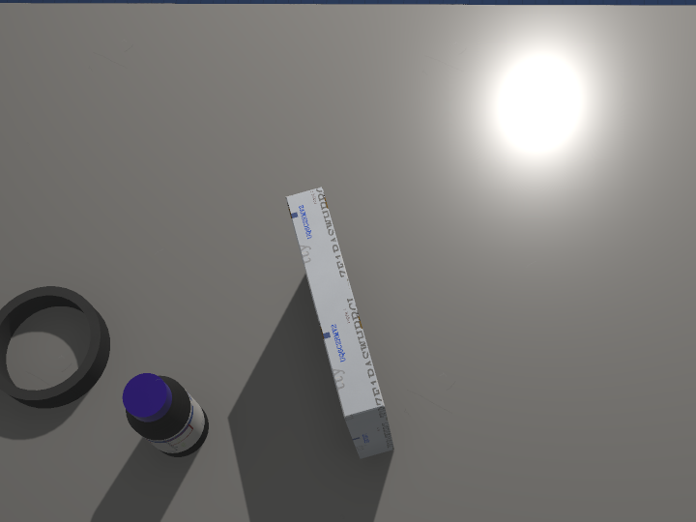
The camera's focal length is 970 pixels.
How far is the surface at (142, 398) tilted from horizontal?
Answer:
0°.
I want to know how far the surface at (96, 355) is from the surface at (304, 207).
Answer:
20.9 centimeters.
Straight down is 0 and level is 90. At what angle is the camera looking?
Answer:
24°.
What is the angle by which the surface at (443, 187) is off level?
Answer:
0°.
